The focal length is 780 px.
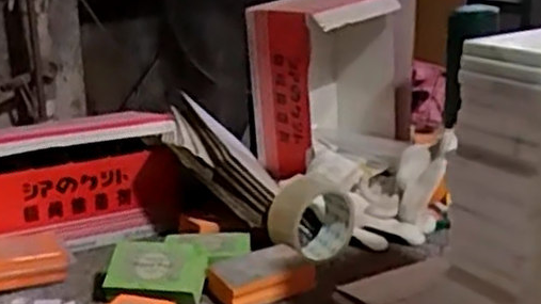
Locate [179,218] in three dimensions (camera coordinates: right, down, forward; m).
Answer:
(-0.106, 0.078, 0.917)

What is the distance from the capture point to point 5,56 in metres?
2.326

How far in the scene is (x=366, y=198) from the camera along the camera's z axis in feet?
3.225

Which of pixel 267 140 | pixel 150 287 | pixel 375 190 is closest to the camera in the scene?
pixel 150 287

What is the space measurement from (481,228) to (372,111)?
65.7cm

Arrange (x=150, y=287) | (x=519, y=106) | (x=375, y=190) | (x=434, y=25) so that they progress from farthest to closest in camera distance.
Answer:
1. (x=434, y=25)
2. (x=375, y=190)
3. (x=150, y=287)
4. (x=519, y=106)

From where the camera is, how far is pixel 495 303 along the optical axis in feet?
1.910

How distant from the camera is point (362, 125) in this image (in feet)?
4.083

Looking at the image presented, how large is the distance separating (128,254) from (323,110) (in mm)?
541

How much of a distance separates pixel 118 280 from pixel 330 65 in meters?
0.552

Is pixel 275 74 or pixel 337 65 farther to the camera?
pixel 337 65

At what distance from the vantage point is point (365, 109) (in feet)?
4.030

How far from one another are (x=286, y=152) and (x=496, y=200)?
0.561 metres

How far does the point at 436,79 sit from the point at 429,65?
36mm

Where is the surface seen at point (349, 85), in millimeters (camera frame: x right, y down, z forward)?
(122, -102, 1217)

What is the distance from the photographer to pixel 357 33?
1147mm

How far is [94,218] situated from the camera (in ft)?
3.023

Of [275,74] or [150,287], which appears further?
[275,74]

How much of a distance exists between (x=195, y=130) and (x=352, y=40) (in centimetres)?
30.2

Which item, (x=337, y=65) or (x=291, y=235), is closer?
(x=291, y=235)

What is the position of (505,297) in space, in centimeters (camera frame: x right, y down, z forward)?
(17.0, 10.5, 57.4)

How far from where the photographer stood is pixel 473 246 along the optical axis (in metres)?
0.589

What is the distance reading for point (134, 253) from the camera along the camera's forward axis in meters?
0.808
